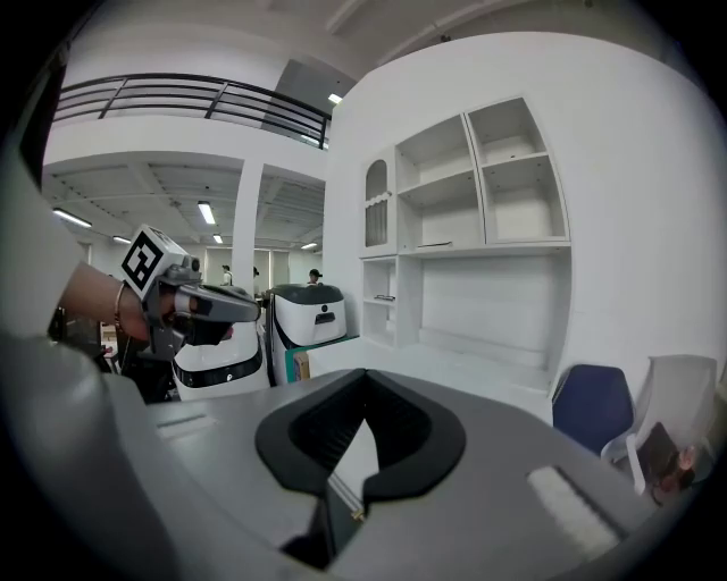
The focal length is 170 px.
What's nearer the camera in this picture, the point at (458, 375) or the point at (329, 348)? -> The point at (458, 375).
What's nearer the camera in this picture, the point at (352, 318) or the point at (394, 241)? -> The point at (394, 241).
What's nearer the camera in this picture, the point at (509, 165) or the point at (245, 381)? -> The point at (509, 165).
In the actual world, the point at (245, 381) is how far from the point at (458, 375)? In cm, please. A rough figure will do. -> About 113 cm.
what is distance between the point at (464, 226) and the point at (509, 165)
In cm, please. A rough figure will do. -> About 38 cm.
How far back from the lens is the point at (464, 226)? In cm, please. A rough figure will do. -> About 80 cm.
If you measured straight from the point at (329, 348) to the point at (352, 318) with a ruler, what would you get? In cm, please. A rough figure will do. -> About 65 cm.
